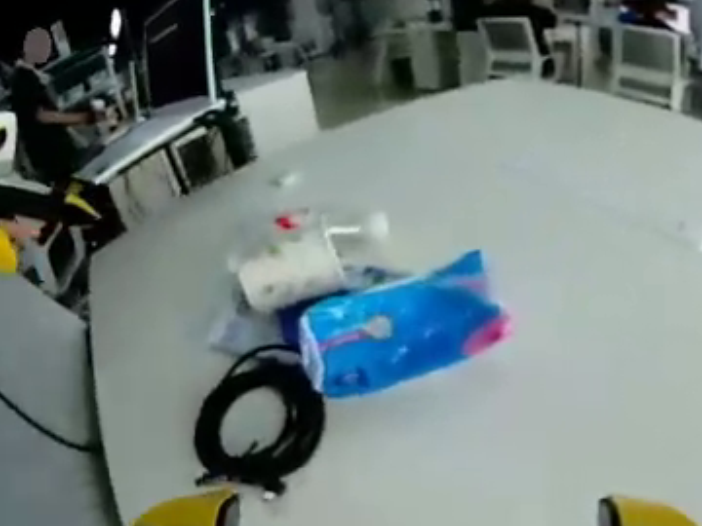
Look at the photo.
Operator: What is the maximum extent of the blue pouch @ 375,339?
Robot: 0.131 metres
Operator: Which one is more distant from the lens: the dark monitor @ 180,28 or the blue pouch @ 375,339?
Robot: the dark monitor
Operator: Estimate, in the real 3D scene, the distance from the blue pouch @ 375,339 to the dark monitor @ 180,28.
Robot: 0.731 metres
